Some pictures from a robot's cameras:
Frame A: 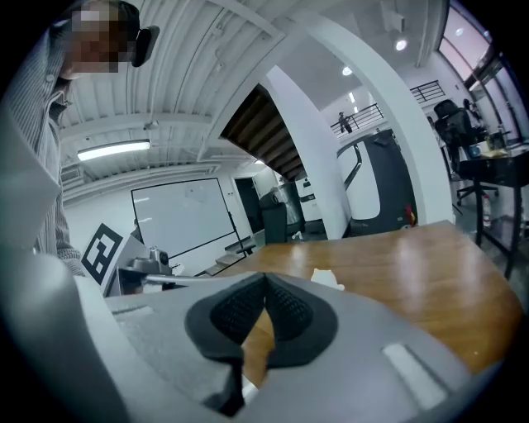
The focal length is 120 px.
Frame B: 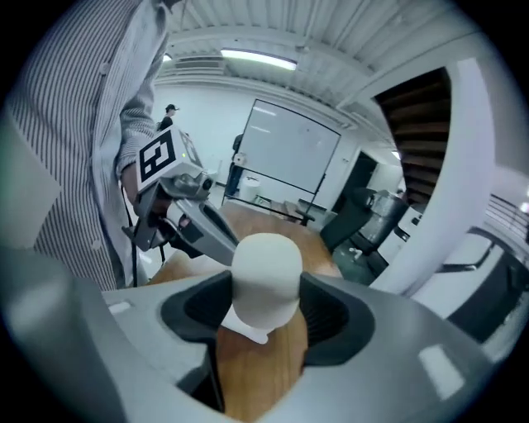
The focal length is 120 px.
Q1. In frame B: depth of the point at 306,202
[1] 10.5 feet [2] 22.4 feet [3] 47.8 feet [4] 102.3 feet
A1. [1] 10.5 feet

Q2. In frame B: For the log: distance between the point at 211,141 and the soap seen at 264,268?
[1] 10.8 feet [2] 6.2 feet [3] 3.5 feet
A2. [1] 10.8 feet

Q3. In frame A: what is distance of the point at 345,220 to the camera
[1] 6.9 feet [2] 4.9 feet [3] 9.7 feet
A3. [2] 4.9 feet

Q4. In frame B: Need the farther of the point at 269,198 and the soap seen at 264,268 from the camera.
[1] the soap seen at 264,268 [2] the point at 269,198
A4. [2] the point at 269,198

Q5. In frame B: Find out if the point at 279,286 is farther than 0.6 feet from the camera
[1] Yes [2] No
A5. [2] No

